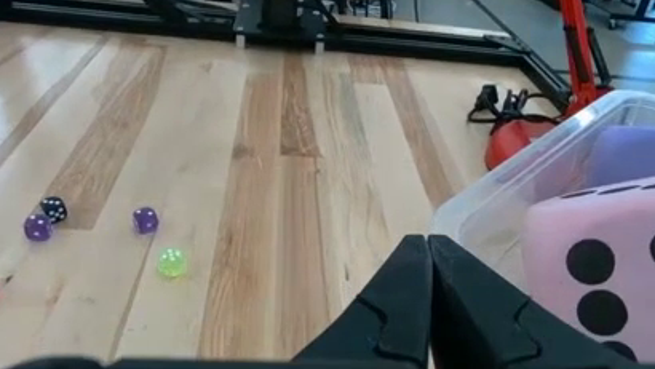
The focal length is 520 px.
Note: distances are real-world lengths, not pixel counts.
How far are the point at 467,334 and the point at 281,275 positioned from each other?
12.05 inches

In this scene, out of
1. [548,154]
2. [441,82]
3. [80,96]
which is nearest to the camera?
[548,154]

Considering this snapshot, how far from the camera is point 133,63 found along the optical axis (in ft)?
2.084

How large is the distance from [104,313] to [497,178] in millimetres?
250

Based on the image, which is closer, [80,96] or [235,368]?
[235,368]

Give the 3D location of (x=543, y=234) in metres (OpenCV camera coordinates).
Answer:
(0.084, 0.019, 0.195)

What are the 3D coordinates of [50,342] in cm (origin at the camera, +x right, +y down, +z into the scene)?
(-15.6, 8.9, 31.3)

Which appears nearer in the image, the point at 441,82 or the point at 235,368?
the point at 235,368

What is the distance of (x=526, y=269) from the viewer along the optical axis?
0.198 meters

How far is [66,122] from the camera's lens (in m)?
0.509

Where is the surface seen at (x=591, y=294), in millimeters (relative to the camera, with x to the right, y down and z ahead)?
(97, 41, 183)

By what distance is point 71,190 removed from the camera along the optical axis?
16.72 inches

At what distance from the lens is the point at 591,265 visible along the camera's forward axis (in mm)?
183

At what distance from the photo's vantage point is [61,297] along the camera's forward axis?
1.111 feet

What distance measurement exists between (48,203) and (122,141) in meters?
0.114

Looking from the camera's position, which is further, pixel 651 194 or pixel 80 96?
pixel 80 96

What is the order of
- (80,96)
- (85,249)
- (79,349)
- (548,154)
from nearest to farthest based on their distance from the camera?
(548,154) < (79,349) < (85,249) < (80,96)

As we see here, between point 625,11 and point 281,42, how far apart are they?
4.637 meters

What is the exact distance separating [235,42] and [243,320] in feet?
1.589

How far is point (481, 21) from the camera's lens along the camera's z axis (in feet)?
11.354

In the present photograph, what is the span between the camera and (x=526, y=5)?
4240 millimetres

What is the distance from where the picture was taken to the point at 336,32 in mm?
754

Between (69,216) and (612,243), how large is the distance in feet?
1.202
